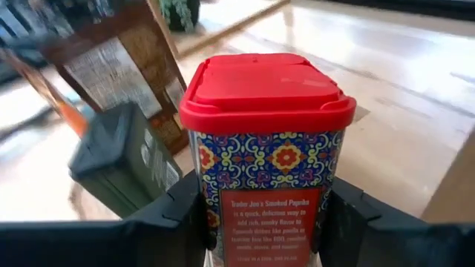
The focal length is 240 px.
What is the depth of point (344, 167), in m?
0.18
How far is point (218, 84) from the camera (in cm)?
6.7
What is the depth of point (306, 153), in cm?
6.2
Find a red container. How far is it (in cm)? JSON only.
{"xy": [268, 111], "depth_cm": 5.8}
